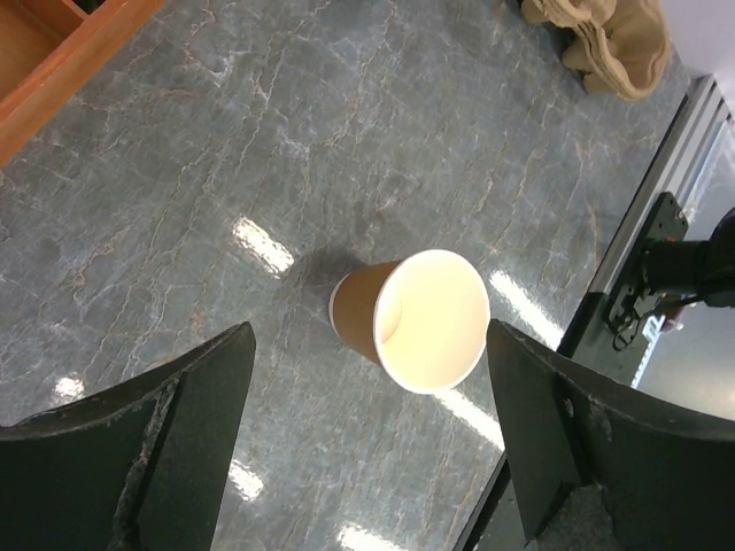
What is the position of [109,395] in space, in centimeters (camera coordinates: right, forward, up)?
(-5.2, 8.8, -2.3)

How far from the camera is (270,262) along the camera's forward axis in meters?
0.316

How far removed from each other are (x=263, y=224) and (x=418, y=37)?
208mm

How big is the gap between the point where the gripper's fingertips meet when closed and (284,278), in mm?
184

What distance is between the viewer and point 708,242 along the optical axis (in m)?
0.484

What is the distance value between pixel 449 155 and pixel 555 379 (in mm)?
326

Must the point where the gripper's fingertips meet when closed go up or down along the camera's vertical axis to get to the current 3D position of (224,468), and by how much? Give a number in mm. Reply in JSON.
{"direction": "down", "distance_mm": 33}

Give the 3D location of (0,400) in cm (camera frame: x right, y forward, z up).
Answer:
(-20.3, 24.2, -6.7)

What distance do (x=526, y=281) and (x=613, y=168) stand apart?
19.3cm

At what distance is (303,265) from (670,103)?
542mm

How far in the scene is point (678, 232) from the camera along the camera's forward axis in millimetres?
573

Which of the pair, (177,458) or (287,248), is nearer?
(177,458)

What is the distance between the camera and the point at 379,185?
1.175ft

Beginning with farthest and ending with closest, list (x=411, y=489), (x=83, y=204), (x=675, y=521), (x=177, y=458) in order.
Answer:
(x=411, y=489)
(x=83, y=204)
(x=177, y=458)
(x=675, y=521)

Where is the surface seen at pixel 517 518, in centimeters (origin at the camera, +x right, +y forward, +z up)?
(14.4, 44.9, -24.3)

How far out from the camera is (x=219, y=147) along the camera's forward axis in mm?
296

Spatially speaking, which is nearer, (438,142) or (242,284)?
(242,284)

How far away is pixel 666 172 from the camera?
571 millimetres

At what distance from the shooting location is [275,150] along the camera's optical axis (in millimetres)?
315

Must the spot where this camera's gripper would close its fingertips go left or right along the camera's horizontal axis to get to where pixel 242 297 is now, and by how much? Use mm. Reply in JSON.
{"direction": "left", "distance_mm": 88}

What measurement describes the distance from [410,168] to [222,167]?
152 mm

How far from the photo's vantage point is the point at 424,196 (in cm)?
38.1

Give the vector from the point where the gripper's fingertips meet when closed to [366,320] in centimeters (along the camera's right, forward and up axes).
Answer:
(-0.3, 11.7, -0.7)

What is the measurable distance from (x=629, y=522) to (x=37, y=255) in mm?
294

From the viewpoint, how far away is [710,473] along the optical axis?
0.051 metres

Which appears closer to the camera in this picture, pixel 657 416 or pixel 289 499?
pixel 657 416

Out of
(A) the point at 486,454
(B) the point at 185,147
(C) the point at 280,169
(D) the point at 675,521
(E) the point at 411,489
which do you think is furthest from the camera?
(A) the point at 486,454
